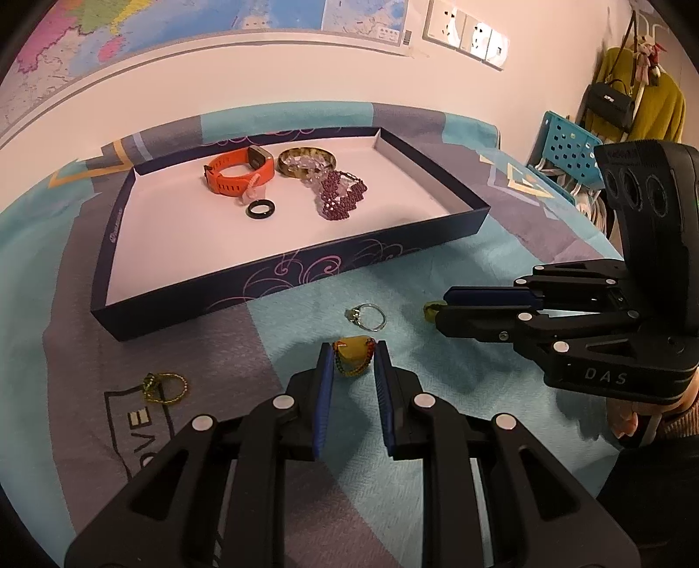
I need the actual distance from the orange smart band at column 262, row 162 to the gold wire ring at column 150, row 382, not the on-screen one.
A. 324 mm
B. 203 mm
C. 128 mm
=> B. 203 mm
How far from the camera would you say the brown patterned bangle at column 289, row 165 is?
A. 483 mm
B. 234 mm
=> B. 234 mm
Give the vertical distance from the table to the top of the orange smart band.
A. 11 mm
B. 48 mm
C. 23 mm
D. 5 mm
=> C. 23 mm
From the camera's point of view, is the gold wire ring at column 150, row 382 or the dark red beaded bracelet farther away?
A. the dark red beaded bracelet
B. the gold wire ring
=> A. the dark red beaded bracelet
